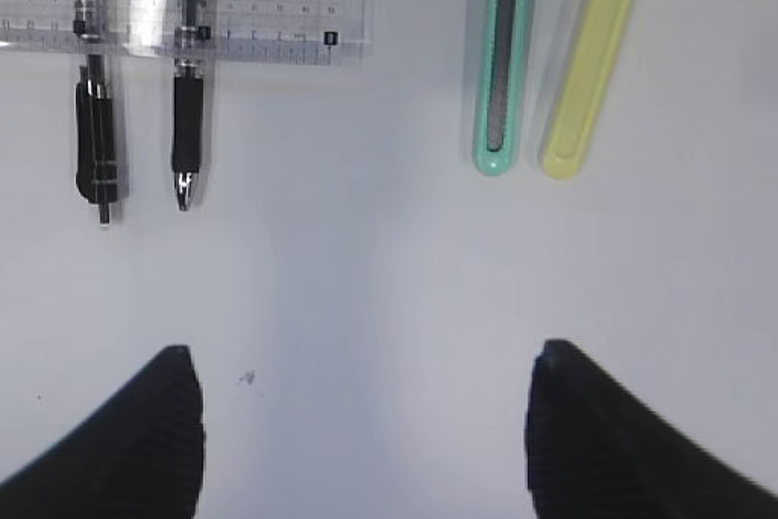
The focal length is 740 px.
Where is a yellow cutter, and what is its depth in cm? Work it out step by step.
Position in the image: (604, 25)
Opposite edges: (581, 17), (623, 29)
Apparent span = √((623 − 581)² + (29 − 17)²) = 44 px
Real span ≈ 1.6 cm
Depth = focal length × real span ÷ apparent span = 740 × 1.6 ÷ 44 = 26.9 cm
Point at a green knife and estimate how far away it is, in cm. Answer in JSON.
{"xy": [508, 25], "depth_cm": 28.3}
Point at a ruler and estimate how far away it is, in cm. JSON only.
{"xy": [158, 22], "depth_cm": 29.9}
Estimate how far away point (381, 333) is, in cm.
31.0
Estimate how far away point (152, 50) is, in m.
0.30
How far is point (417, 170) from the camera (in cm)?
30.1
